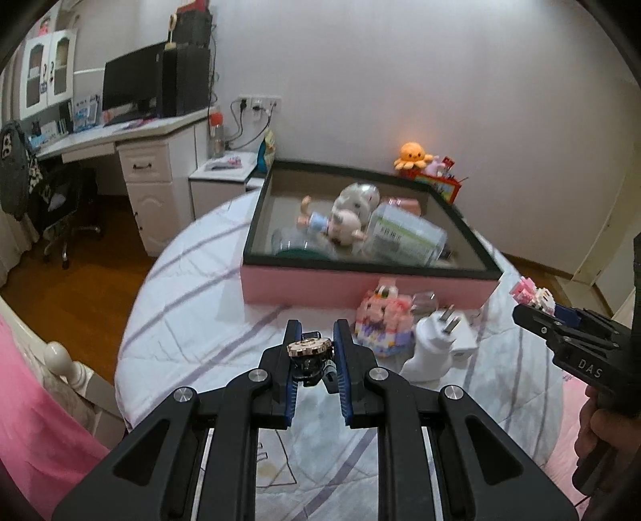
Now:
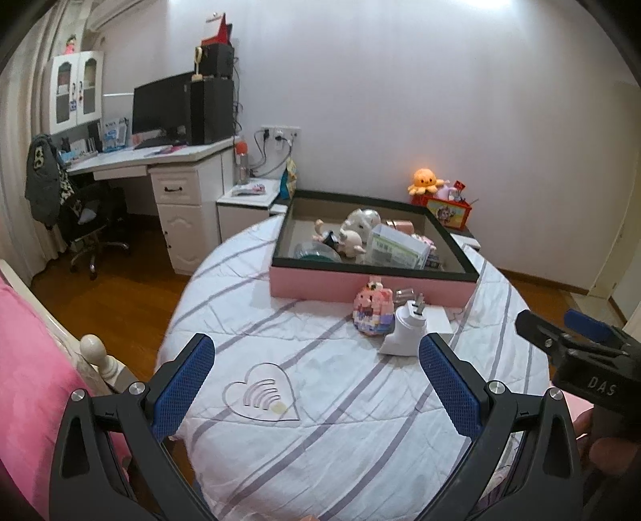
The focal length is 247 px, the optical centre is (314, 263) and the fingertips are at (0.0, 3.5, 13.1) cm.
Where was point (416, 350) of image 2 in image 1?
[439, 375]
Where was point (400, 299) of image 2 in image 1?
[416, 307]
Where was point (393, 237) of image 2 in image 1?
[401, 222]
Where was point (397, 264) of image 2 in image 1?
[406, 256]
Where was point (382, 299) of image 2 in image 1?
[399, 313]
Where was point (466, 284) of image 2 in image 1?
[487, 283]
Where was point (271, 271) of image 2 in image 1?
[244, 271]
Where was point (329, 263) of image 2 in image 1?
[322, 260]
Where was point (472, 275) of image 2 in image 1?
[494, 272]
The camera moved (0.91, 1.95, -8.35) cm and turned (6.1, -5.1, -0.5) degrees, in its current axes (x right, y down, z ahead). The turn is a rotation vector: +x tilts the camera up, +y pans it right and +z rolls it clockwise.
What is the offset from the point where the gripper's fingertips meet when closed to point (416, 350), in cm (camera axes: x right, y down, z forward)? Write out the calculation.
Same point in image 1: (439, 375)
Lens distortion: too large to triangulate
Depth ~ 23.7 cm
Right of the camera ~ 10.9 cm
Down from the camera ~ 9.3 cm
From the fingertips = (right, down, depth) - fingertips = (10.9, 9.3, 23.7) - (0.0, 3.5, 13.1) = (10.9, 5.8, 10.6) cm
Is that point where the fingertips would close? no
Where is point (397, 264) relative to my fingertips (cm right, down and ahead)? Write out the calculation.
Same point in image 1: (406, 256)
Lens distortion: small
Corrected for the turn = (406, 256) rotated by (-6.1, 5.1, 0.5) degrees = (432, 284)
Shift in x = 432 - 397 = 35 px
Pixels from centre = 432 - 314 = 118 px
Depth = (focal length * move right - pixels from centre * move ahead) / shift = (247 * 0.91 - 118 * (-8.35)) / 35 = (224.77 - (-985.3)) / 35 = 1210.07 / 35 = 34.6 cm
Right of the camera ~ 12.1 cm
Down from the camera ~ 0.1 cm
From the fingertips = (right, down, depth) - fingertips = (12.1, 0.1, 34.6) - (0.0, 3.5, 13.1) = (12.1, -3.4, 21.5) cm
Is that point where the fingertips would close? no
